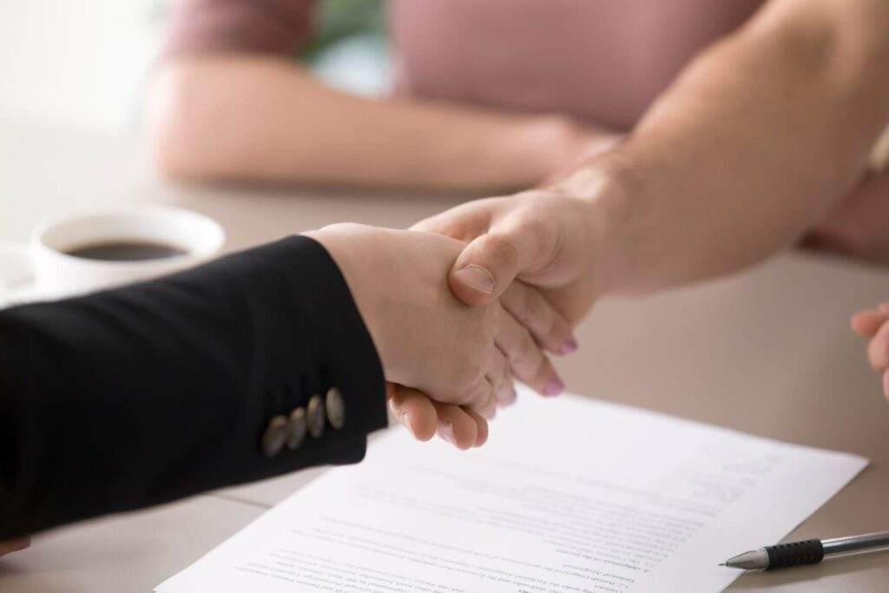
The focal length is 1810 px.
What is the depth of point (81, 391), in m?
0.816
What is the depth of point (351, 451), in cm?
91.7
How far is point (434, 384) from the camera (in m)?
1.009
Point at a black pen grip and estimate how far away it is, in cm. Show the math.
Pixel: (794, 554)
Opposite edges: (769, 557), (823, 550)
Apparent size = sqrt((823 - 769)^2 + (557 - 550)^2) = 54 px
Physical size ≈ 2.8 cm
Distance = focal length * physical size / apparent size = 1810 * 2.8 / 54 = 93.9 cm
